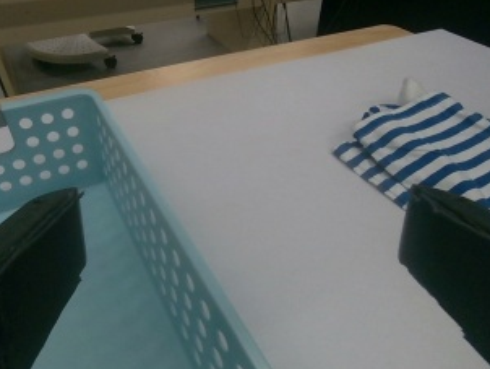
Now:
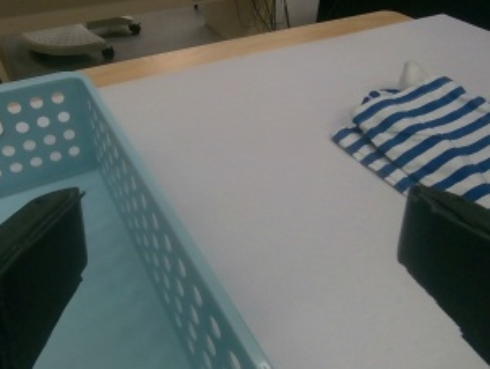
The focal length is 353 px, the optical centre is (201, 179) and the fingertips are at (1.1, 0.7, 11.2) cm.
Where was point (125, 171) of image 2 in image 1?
[134, 186]
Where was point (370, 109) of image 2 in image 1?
[371, 124]
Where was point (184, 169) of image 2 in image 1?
[187, 182]
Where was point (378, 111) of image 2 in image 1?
[379, 126]
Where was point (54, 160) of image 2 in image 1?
[62, 173]
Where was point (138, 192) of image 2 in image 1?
[147, 207]
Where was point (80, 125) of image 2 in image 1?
[88, 140]
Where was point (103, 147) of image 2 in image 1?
[111, 161]
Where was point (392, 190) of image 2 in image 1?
[392, 204]
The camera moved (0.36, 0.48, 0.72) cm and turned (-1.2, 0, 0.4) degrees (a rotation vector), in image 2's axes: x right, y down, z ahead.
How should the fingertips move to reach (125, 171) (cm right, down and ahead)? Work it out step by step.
In image 1: (134, 186)
Lens distortion: small
Without the rotation = (134, 186) rotated by (1.2, 0, -0.4) degrees = (134, 179)
Parallax in x = 134 − 125 = 9 px, too small to triangulate
Estimated depth ≈ 20.1 cm
Right of the camera = (x − centre x) × depth ÷ focal length = (125 − 201) × 20.1 ÷ 353 = -4.3 cm
Down from the camera = (y − centre y) × depth ÷ focal length = (171 − 179) × 20.1 ÷ 353 = -0.5 cm
From the fingertips = (right, down, depth) − fingertips = (-4.3, -0.5, 20.1) − (1.1, 0.7, 11.2) = (-5.4, -1.2, 8.9) cm
Between the fingers? no
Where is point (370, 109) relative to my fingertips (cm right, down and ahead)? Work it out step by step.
In image 1: (371, 124)
Lens distortion: small
Without the rotation = (371, 124) rotated by (1.2, 0, -0.4) degrees = (371, 115)
Parallax in y = 115 − 109 = 6 px, too small to triangulate
Estimated depth ≈ 32.4 cm
Right of the camera ≈ 15.7 cm
Down from the camera ≈ -6.5 cm
From the fingertips = (right, down, depth) − fingertips = (15.7, -6.5, 32.4) − (1.1, 0.7, 11.2) = (14.6, -7.2, 21.2) cm
Between the fingers? no
